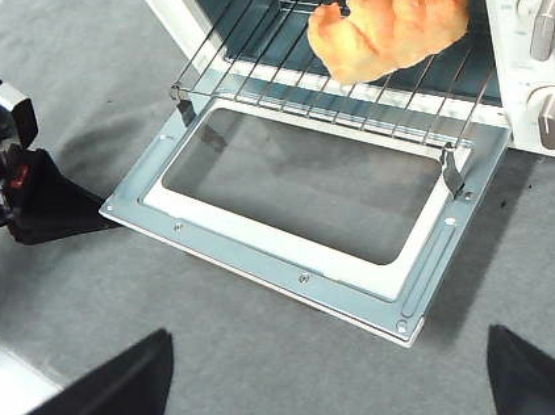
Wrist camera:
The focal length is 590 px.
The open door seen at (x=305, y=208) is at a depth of 48 centimeters.
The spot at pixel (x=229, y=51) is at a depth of 54 centimeters.
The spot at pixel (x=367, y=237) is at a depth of 44 centimeters.
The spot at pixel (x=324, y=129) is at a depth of 47 centimeters.
